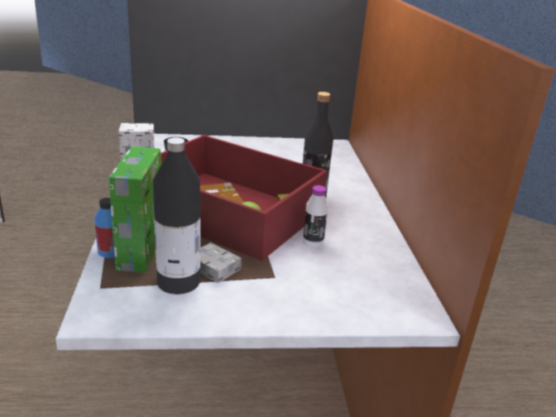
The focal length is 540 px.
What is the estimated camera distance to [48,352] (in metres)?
2.04

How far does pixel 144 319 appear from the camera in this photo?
1.01 m

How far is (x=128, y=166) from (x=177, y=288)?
264 millimetres

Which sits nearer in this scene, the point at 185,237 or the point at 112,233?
the point at 185,237

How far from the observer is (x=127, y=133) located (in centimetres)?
141.7

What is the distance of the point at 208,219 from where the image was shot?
1258 millimetres

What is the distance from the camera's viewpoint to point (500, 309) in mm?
2483

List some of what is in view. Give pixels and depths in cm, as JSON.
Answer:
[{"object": "bottle", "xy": [316, 218], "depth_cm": 124.9}, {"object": "box", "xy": [218, 262], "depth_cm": 114.6}]

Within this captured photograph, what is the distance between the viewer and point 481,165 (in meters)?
0.97

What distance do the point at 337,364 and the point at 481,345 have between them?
63.7 centimetres

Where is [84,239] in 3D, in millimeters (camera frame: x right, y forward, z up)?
(-985, 2763, -158)

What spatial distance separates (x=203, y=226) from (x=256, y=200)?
241 mm

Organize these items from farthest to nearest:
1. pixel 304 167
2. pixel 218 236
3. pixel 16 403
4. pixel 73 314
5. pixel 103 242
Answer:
pixel 16 403
pixel 304 167
pixel 218 236
pixel 103 242
pixel 73 314

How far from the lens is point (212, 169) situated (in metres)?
1.59

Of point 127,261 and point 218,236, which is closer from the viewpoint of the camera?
point 127,261

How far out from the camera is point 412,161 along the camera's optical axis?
131.7 cm

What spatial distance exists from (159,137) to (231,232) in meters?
0.75

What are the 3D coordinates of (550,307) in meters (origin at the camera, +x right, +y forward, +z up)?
(1.263, 2.521, -0.458)
